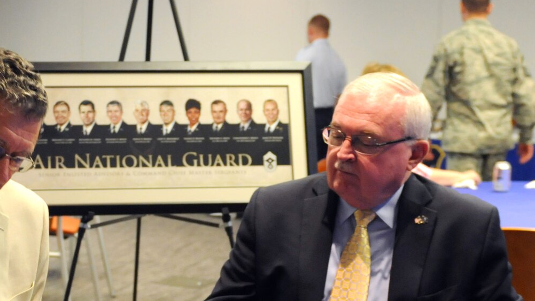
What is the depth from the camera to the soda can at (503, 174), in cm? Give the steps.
Edges: (502, 160), (501, 191)
Real span across the view ≈ 15.0 cm
Span in the image = sqrt((502 - 501)^2 + (191 - 160)^2) = 31 px
Focal length ≈ 860 px
Distance = focal length * real span / span in the image = 860 * 15.0 / 31 = 416.1 cm
